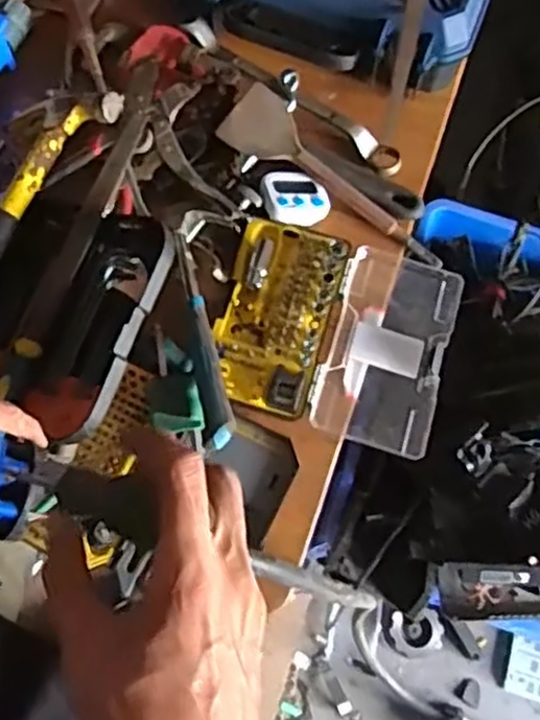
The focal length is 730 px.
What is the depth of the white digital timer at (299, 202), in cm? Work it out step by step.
Opposite edges: (262, 199), (329, 199)
Physical span ≈ 6.9 cm
Apparent span = 329 - 262 = 67 px
Depth = focal length × physical span / apparent span = 730 × 6.9 / 67 = 75.2 cm
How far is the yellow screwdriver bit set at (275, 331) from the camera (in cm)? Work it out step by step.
Opposite edges: (305, 229), (250, 408)
Physical span ≈ 18.1 cm
Apparent span = √((305 - 250)² + (408 - 229)²) = 187 px
Depth = focal length × physical span / apparent span = 730 × 18.1 / 187 = 70.7 cm
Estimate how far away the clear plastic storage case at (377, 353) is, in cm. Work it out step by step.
Opposite edges: (412, 260), (363, 445)
Physical span ≈ 18.7 cm
Apparent span = √((412 - 363)² + (445 - 260)²) = 191 px
Depth = focal length × physical span / apparent span = 730 × 18.7 / 191 = 71.5 cm
